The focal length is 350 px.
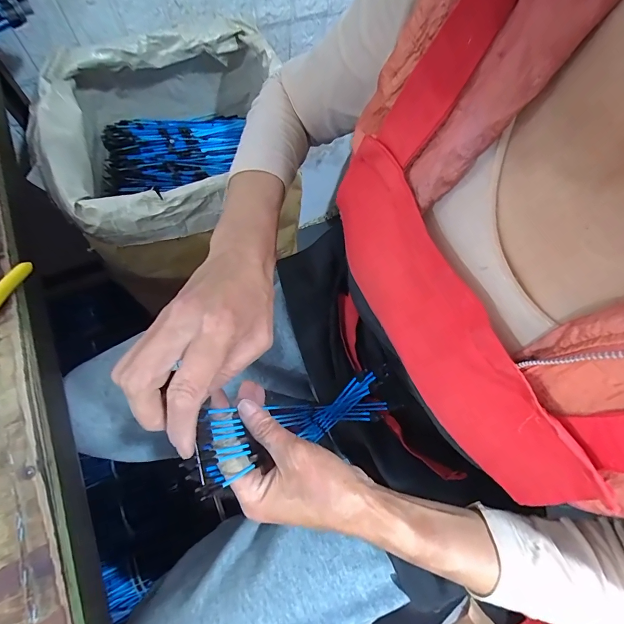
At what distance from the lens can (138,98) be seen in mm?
616

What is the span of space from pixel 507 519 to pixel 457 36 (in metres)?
0.329

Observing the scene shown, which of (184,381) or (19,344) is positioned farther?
(19,344)

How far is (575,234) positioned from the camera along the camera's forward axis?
0.162 m

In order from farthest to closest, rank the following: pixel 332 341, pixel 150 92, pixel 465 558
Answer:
pixel 150 92
pixel 332 341
pixel 465 558

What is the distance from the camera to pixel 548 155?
6.43 inches

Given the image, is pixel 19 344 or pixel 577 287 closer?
pixel 577 287

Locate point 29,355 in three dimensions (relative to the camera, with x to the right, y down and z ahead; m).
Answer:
(-0.247, 0.038, 0.310)

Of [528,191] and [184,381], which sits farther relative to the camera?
[184,381]

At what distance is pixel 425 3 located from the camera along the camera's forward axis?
0.180 m

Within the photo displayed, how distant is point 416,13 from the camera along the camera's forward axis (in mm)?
185

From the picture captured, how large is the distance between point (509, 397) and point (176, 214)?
1.330ft

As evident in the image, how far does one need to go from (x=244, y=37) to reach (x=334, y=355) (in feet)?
1.819

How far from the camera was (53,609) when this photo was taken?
0.777 ft

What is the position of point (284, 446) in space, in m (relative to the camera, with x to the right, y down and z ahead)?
(-0.020, 0.099, 0.261)

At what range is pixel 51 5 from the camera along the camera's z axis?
0.484 metres

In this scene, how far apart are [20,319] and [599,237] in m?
0.424

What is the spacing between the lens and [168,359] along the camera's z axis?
0.205 meters

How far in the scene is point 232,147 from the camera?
0.657 m

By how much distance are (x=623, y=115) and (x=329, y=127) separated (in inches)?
10.36

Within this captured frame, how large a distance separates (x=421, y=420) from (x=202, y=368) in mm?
267

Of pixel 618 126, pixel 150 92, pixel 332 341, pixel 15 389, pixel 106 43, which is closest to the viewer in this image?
pixel 618 126

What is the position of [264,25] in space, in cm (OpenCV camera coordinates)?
(-8.5, -52.0, 64.3)
